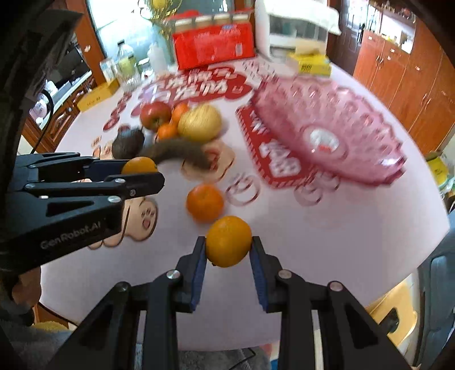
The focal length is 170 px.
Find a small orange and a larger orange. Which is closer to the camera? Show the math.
Small orange: pixel (204, 201), depth ≈ 18.9 cm
Larger orange: pixel (228, 238), depth ≈ 10.4 cm
Comparison: 10.4 < 18.9
Closer: larger orange
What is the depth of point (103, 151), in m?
0.306
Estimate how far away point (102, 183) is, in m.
0.079
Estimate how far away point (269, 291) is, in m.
0.069
